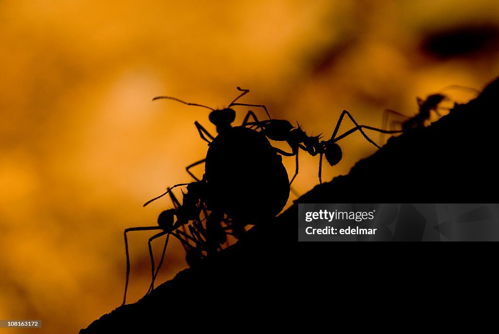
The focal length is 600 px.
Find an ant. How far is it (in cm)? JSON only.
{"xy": [311, 141], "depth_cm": 5.6}
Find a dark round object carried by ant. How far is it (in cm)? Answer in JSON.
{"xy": [241, 168], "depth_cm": 4.5}
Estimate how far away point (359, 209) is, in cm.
3.6
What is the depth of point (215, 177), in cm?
4.7
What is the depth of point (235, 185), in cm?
4.5
